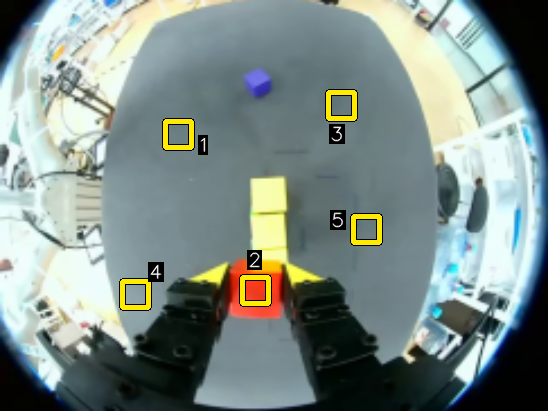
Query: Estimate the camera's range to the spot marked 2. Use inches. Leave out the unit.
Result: 3.6
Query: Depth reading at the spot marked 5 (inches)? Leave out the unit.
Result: 9.4
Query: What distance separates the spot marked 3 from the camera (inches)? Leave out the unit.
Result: 9.7
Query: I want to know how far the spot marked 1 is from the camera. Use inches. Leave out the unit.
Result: 10.1
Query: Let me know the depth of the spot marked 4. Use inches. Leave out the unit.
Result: 9.9
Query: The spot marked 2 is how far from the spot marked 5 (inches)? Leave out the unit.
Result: 8.6
